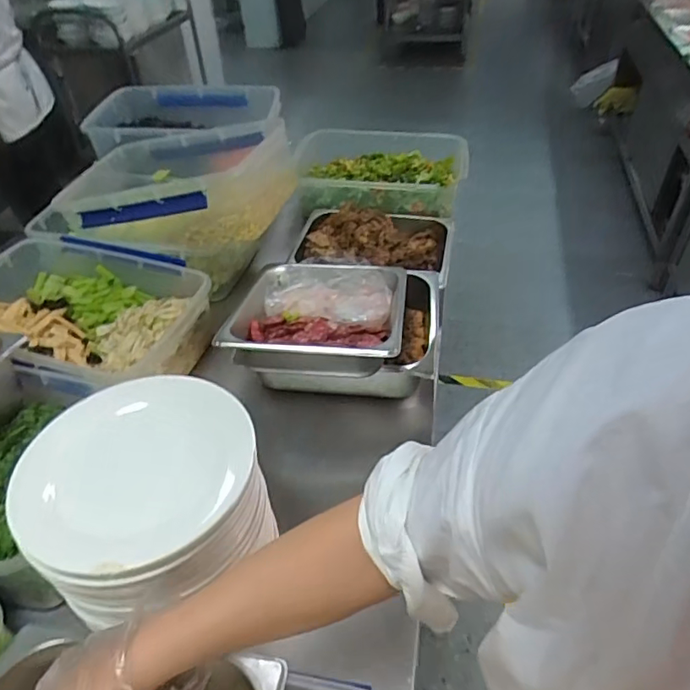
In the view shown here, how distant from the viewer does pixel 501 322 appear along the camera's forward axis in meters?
2.214

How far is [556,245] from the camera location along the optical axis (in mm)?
2248

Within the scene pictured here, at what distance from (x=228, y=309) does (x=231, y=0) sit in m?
1.816

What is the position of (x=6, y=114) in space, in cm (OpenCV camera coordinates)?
(-118.2, -80.4, 192.2)

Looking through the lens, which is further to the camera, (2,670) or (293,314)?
(293,314)

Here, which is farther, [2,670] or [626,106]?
[626,106]

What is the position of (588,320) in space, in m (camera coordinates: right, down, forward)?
(1.013, -0.100, 2.286)

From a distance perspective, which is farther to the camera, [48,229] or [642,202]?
[642,202]

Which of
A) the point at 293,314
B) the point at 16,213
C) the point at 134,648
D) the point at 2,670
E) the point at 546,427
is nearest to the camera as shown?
the point at 546,427

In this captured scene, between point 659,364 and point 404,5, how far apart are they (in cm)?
230.2

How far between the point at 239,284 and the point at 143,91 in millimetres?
549

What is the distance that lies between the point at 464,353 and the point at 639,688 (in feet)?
6.622

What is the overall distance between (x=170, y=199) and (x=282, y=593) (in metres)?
0.780

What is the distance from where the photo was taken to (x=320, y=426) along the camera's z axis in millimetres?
976

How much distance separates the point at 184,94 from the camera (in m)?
1.299

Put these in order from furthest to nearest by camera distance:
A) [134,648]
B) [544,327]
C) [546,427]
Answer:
[544,327] > [134,648] > [546,427]

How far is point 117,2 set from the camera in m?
1.992

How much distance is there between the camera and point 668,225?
2319 millimetres

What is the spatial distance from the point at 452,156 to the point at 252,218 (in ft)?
1.754

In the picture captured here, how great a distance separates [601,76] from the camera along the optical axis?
2.283 meters

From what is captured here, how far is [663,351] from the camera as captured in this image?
22.7cm

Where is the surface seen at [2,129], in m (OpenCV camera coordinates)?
(-1.209, -0.761, 1.947)

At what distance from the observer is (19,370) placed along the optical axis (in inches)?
34.59
